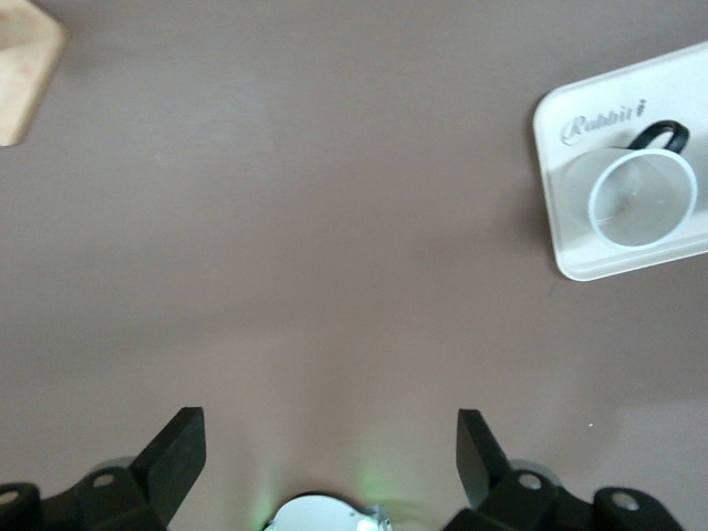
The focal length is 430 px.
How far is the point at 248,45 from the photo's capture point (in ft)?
1.496

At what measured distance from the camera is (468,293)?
530 mm

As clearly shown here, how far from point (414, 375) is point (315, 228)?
0.773 feet

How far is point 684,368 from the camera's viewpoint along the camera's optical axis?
21.40 inches

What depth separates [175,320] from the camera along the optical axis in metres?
0.570

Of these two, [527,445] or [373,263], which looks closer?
[373,263]

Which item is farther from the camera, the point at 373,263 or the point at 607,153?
the point at 373,263

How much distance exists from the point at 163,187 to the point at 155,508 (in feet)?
1.520

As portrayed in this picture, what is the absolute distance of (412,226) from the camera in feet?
1.665

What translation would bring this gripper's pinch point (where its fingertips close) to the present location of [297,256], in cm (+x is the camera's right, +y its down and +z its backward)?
(-6.4, -8.0, -36.5)

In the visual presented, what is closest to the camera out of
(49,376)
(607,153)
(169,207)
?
(607,153)

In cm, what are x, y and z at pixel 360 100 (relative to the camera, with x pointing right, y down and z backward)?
(0.3, -18.5, -46.6)

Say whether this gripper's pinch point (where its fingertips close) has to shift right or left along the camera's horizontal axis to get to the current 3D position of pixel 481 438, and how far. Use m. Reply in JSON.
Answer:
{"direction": "right", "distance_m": 0.047}

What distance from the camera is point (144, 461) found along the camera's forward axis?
4.58 inches

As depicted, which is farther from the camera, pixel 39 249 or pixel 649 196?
pixel 39 249

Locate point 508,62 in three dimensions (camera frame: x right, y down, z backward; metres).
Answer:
(0.157, -0.217, -0.445)

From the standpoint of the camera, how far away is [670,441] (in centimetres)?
58.0

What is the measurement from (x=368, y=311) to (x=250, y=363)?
181 mm

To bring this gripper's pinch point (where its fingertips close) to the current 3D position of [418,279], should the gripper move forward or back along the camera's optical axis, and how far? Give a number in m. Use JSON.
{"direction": "forward", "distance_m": 0.365}

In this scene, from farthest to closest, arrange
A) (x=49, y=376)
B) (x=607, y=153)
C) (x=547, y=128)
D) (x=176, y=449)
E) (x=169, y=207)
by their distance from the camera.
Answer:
(x=49, y=376) → (x=169, y=207) → (x=547, y=128) → (x=607, y=153) → (x=176, y=449)

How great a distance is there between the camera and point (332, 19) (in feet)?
1.452

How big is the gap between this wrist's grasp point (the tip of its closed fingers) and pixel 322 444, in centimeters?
49.6

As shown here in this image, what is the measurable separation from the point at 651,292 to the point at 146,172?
0.624 m

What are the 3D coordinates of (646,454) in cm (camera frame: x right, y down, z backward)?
(40.1, 25.5, -58.9)

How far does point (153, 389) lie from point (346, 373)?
0.281 m

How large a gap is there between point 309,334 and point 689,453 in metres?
0.545

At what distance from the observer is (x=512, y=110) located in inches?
18.08
